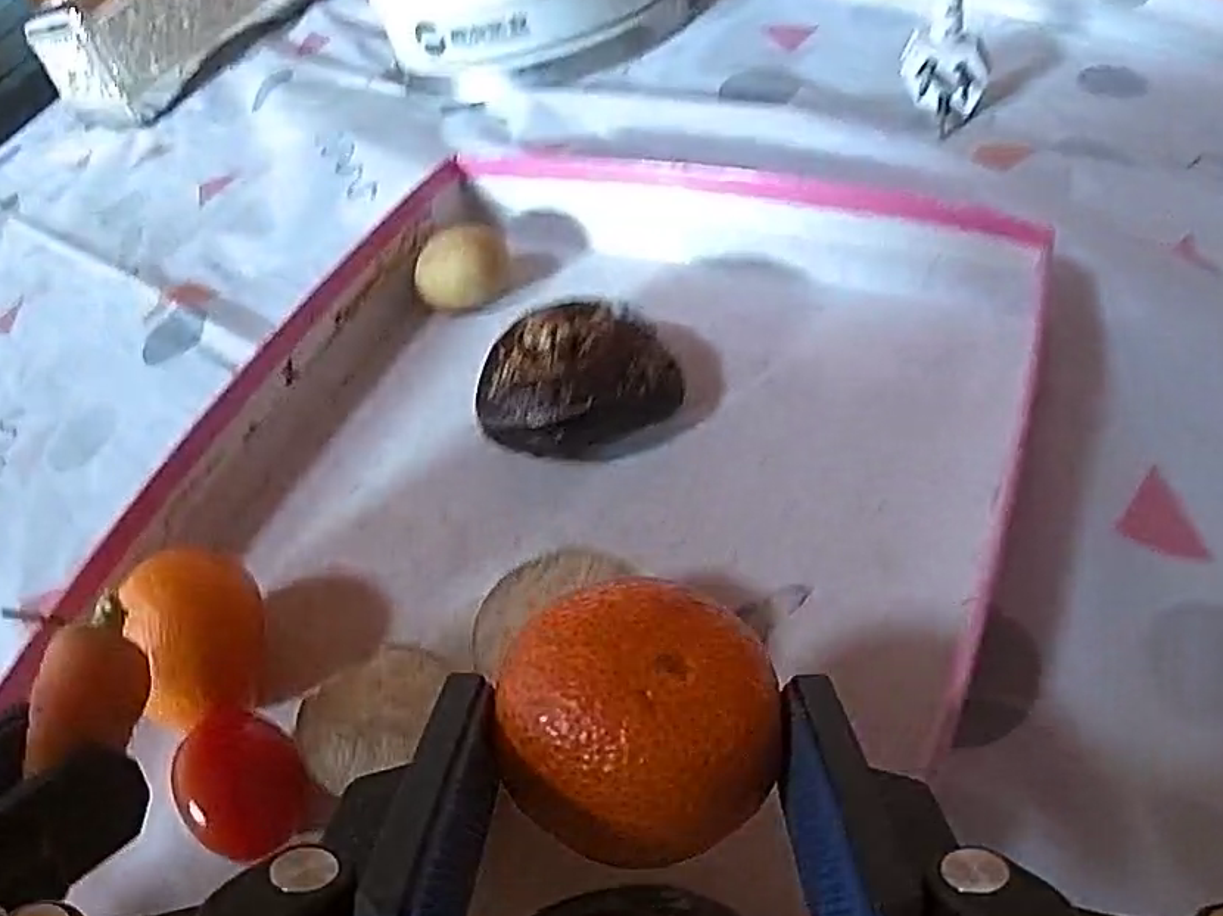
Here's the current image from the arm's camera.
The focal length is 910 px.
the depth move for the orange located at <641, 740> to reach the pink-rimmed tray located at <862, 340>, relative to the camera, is farther
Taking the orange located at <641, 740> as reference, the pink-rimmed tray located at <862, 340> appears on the right side in the photo.
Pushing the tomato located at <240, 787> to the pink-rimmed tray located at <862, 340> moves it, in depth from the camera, farther
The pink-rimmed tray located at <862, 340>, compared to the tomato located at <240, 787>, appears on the right side in the image.
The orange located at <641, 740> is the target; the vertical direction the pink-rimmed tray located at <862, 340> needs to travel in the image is down.
